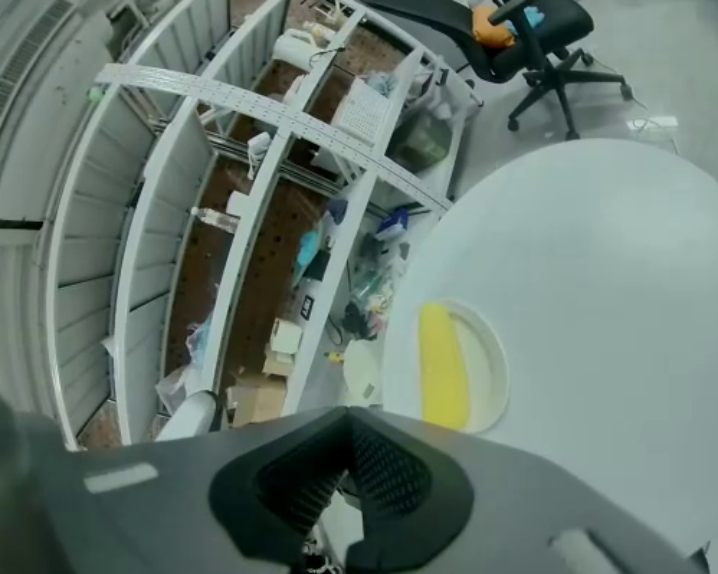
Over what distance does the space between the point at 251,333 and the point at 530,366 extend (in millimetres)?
1542

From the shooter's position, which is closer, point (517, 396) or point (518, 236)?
point (517, 396)

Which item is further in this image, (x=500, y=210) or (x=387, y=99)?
(x=387, y=99)

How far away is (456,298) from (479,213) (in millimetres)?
121

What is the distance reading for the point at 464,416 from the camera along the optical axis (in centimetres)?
19.9

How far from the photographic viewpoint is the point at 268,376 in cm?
101.4

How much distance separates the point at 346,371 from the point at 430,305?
791mm

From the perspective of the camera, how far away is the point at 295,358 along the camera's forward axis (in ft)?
3.247

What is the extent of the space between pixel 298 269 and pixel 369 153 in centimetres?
63.2

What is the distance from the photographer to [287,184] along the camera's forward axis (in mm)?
1342

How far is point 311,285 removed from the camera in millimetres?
1089

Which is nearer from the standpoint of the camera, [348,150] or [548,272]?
[548,272]

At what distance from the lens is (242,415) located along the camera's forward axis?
84.0 centimetres

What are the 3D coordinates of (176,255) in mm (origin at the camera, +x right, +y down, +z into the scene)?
(-1087, -206, 1064)

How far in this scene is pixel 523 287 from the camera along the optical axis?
7.83 inches

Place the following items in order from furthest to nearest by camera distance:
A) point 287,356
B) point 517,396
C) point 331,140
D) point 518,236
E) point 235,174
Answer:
point 235,174 → point 287,356 → point 331,140 → point 518,236 → point 517,396

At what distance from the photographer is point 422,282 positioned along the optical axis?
33.4cm

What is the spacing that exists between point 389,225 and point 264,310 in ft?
3.254

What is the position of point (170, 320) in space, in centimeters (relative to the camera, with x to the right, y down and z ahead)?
(-121.4, 19.8, 112.1)

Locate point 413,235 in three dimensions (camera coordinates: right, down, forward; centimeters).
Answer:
(29.9, -28.4, 116.8)

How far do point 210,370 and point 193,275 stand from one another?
0.749 metres

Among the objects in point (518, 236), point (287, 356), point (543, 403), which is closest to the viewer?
point (543, 403)

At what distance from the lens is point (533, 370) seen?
165 millimetres
